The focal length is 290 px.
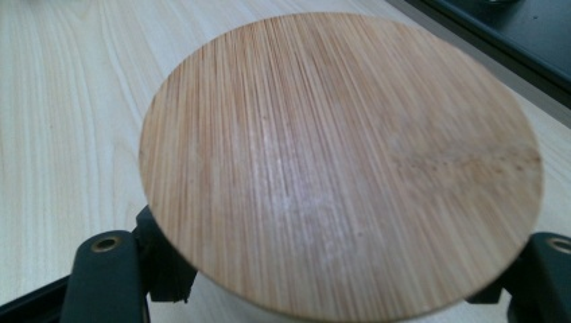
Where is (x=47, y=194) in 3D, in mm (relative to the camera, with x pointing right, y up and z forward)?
(-113, -16, 138)

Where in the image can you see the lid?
(341,162)

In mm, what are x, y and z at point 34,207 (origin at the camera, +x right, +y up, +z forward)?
(-116, -22, 134)

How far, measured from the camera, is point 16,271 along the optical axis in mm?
119

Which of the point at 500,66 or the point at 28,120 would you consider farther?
the point at 500,66

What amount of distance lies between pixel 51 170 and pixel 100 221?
0.04 meters

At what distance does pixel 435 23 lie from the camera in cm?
21.7

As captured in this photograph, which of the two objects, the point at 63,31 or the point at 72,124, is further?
the point at 63,31

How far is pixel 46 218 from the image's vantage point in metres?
0.13

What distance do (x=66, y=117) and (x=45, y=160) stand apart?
3.1 cm

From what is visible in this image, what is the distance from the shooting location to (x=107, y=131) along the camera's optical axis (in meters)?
0.16

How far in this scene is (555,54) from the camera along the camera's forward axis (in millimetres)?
179

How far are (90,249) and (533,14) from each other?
28.8 cm

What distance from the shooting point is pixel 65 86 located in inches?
7.19

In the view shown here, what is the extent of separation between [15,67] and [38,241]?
13.7 cm

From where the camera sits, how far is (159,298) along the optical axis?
0.08 metres

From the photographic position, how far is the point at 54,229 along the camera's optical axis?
129mm

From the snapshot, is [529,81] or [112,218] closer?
[112,218]
